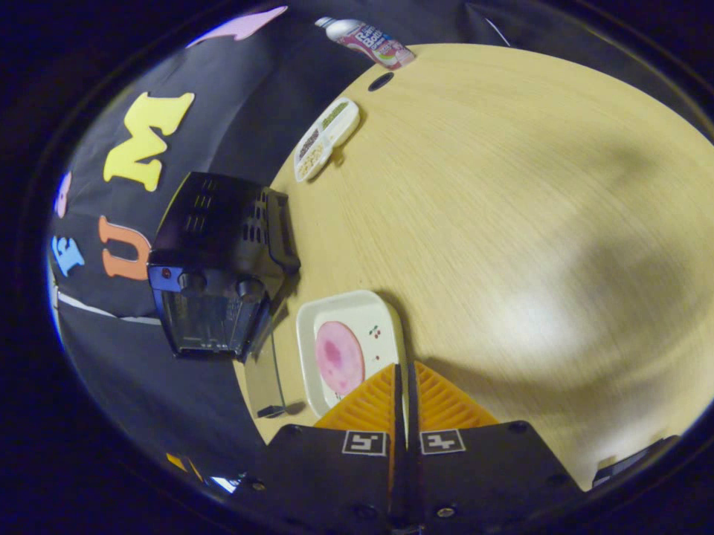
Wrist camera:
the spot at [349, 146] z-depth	279 mm.
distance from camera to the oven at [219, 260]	244 mm.
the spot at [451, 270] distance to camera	142 mm.
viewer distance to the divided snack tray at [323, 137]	314 mm.
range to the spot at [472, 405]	81 mm.
